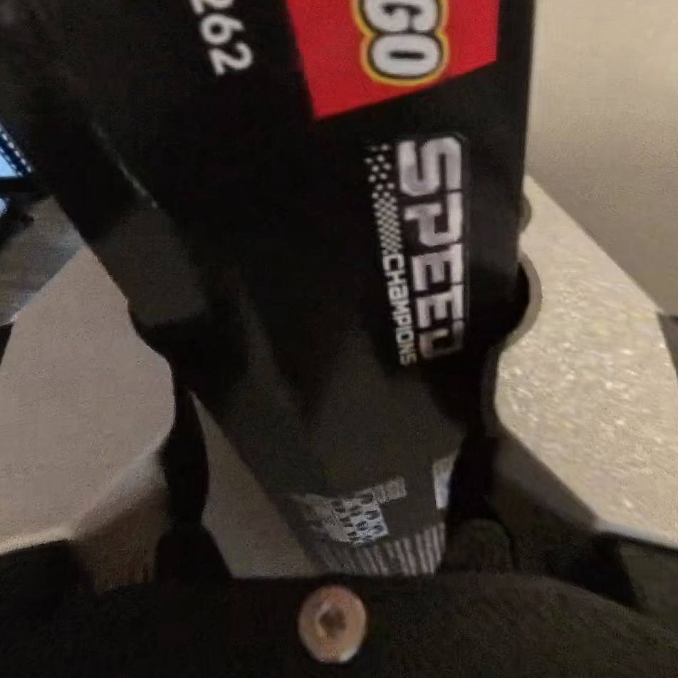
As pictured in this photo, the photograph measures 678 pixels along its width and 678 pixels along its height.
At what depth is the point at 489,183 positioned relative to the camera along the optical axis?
2.70 inches

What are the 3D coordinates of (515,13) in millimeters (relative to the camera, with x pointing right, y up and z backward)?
(18, 33, -52)

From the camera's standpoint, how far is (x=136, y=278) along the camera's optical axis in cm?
7.4

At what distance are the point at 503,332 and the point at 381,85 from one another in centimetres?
5.2

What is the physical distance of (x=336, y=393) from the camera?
0.095 m

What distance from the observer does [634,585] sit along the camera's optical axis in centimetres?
6.2

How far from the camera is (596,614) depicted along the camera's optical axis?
56mm

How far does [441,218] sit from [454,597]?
0.040m

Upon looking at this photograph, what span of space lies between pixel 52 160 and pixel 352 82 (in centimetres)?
3.3

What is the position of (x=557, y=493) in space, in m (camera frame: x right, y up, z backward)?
(0.025, -0.016, -0.069)

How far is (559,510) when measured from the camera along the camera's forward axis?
69 mm

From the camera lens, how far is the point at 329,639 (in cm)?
6.0

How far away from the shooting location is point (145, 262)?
7.1cm
